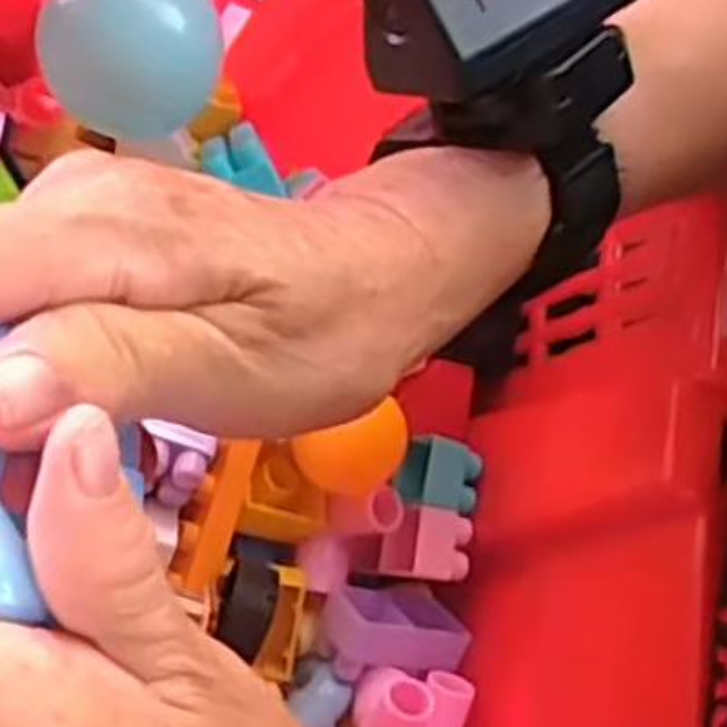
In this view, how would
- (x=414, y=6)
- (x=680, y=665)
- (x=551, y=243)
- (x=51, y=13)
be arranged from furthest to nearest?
(x=51, y=13) → (x=680, y=665) → (x=551, y=243) → (x=414, y=6)

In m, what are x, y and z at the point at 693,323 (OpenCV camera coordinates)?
(0.100, -0.012, 0.352)

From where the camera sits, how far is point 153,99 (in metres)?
0.367

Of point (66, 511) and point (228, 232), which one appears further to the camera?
point (228, 232)

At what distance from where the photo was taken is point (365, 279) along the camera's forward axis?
0.777 ft

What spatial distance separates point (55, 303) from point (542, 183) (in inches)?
4.65

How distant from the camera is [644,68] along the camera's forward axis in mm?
289

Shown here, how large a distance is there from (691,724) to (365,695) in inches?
4.26

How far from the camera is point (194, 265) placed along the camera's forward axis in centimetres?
20.9

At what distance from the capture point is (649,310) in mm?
372

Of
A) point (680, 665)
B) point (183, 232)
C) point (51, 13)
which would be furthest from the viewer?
point (51, 13)

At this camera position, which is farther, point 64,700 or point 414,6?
point 414,6

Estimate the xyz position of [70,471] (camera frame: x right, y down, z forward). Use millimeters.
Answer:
(-46, 17, 181)

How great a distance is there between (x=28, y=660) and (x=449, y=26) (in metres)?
0.147

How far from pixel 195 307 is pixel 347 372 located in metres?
0.036

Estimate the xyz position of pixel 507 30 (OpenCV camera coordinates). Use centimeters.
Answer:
(3.0, -7.0, 24.4)

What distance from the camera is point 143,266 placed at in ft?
0.673

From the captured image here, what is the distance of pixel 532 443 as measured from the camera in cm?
38.4

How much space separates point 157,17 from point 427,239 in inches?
5.94

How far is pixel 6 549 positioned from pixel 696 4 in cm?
21.1

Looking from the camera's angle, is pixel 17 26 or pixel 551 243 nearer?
pixel 551 243

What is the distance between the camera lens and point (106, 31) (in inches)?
14.15

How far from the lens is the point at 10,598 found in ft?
0.622
